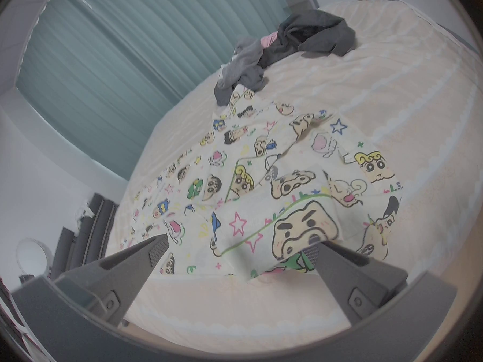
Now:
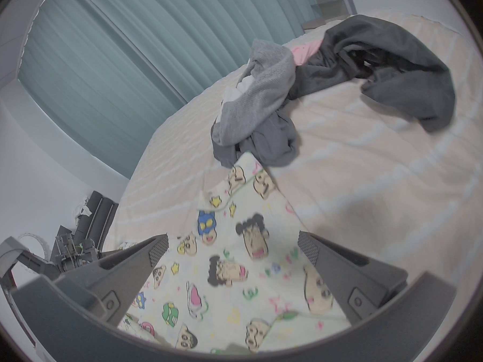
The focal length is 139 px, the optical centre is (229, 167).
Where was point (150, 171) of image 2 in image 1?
[161, 141]
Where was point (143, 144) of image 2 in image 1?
[142, 142]
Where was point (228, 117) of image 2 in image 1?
[227, 71]
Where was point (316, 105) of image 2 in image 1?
[277, 65]
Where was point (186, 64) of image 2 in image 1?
[180, 66]
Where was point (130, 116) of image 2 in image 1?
[130, 116]
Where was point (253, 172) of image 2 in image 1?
[243, 91]
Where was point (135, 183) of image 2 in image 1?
[146, 157]
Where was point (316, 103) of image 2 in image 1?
[277, 65]
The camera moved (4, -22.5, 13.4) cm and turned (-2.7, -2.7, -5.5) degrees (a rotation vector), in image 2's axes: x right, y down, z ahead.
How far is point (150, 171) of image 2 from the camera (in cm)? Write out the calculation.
In image 1: (161, 141)
Lens distortion: too large to triangulate
Depth by eye: about 57.9 cm
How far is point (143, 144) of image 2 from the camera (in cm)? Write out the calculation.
In image 1: (142, 142)
Lens distortion: too large to triangulate
Depth by eye: about 155.5 cm
